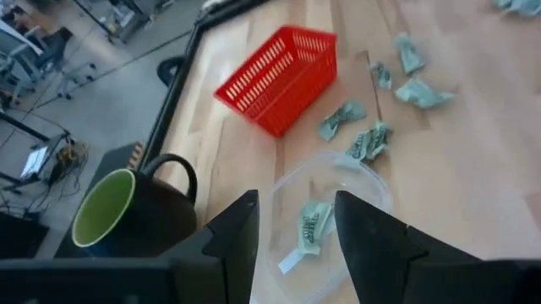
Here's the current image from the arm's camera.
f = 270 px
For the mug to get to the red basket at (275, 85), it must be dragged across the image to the right.
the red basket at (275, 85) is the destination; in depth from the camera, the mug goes farther
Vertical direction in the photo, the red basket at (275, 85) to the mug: down.
